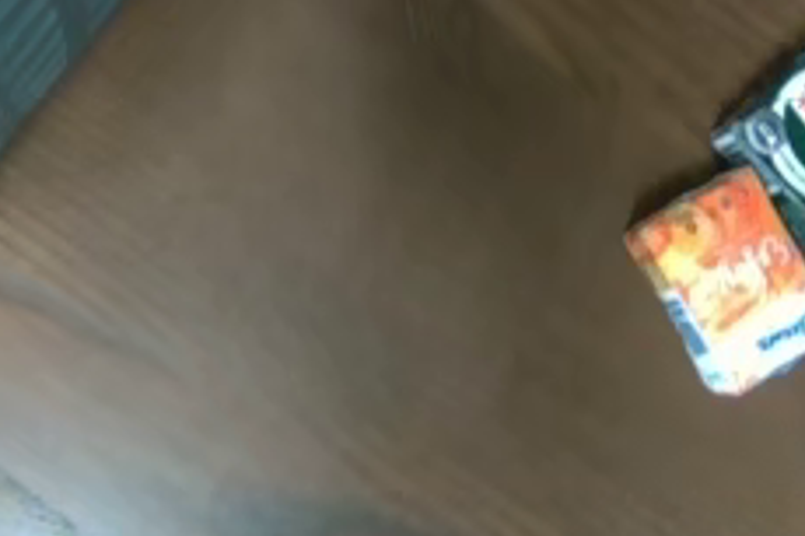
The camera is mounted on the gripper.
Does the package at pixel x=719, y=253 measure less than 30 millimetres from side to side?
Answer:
no
